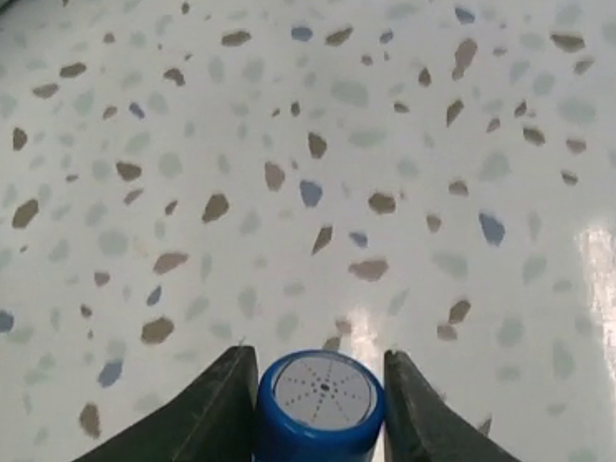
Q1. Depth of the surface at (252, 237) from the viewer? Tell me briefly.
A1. 14.4 in.

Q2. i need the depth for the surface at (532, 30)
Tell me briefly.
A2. About 15.0 in.

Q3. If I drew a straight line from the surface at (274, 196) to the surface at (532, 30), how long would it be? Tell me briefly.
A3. 7.2 in

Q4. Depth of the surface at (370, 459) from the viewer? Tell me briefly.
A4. Close to 5.1 in.

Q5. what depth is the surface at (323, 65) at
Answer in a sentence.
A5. It's 16.1 in away.

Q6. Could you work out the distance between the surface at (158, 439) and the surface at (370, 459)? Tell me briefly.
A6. roughly 2.2 in

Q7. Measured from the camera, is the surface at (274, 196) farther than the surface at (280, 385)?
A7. Yes.

